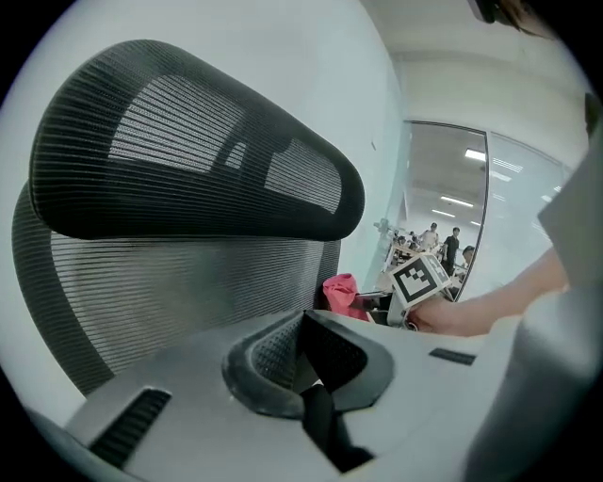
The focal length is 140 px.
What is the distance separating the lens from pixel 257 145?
0.129m

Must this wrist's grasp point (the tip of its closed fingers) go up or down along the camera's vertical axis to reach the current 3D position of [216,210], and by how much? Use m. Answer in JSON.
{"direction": "up", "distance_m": 0.083}

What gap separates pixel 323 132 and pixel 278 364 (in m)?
0.489

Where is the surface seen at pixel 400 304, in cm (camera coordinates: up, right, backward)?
(-9.9, 15.2, -18.3)

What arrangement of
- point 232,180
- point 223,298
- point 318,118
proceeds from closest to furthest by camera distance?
point 232,180, point 223,298, point 318,118

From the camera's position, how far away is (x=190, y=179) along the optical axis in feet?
0.316

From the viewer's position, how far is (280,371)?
0.235 feet

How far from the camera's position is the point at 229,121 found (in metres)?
0.100

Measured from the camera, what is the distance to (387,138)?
744 mm

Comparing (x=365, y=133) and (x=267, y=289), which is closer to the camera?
(x=267, y=289)

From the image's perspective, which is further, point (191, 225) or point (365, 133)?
point (365, 133)

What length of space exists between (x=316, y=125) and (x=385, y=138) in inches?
28.66

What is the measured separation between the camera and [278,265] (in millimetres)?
228

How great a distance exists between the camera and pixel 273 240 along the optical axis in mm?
215

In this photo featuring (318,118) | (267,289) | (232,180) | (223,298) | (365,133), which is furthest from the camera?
(365,133)

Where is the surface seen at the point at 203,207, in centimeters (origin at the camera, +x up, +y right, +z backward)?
(3.1, -9.1, -11.3)

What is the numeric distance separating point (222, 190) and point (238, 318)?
0.174 m

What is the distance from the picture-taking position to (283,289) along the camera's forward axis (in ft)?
0.791

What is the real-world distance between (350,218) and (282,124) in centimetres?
17.6

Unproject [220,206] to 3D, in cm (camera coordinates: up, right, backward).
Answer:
(3.3, -8.0, -12.5)

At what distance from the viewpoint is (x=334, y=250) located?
35.1 centimetres

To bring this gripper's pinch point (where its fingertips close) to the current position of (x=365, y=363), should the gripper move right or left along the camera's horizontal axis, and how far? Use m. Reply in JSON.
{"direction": "right", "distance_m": 0.020}

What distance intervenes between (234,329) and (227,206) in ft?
0.360

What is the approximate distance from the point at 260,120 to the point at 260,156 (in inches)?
1.70

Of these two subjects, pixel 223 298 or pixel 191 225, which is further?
pixel 223 298

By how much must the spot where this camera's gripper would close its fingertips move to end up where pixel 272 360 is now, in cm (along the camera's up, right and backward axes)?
(-1.7, -2.5, 4.2)

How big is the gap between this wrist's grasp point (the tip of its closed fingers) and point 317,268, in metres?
0.205
